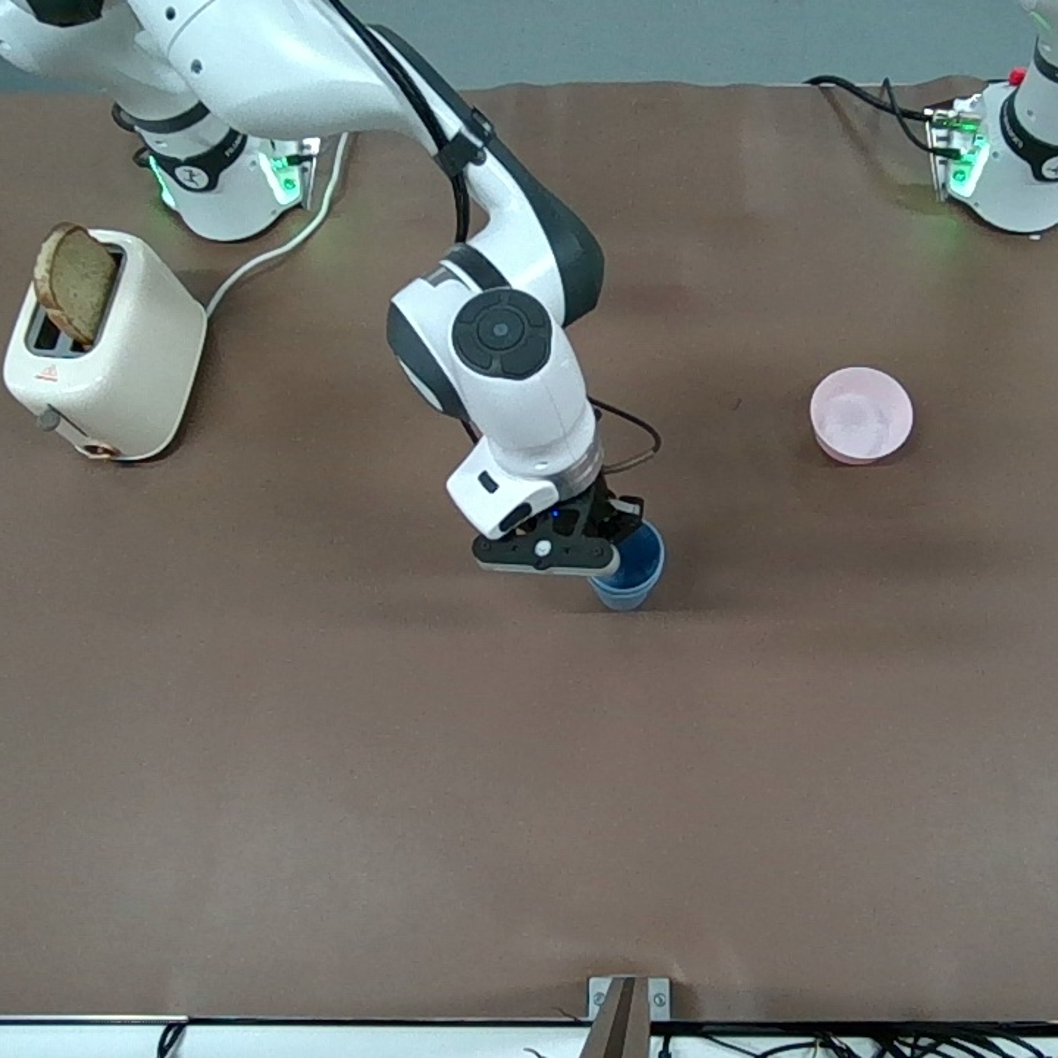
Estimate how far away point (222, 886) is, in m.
1.012
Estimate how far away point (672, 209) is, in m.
1.291
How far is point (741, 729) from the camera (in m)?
1.058
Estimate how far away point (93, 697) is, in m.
1.086
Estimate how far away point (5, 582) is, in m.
1.137
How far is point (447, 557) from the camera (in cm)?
114.3
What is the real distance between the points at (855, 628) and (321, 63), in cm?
77.2
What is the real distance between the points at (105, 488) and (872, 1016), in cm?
105.0
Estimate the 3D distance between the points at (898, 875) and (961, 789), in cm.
11.4
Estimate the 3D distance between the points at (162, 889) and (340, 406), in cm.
57.9
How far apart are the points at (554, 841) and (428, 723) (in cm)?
18.9
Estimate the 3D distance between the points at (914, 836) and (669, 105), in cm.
100.4
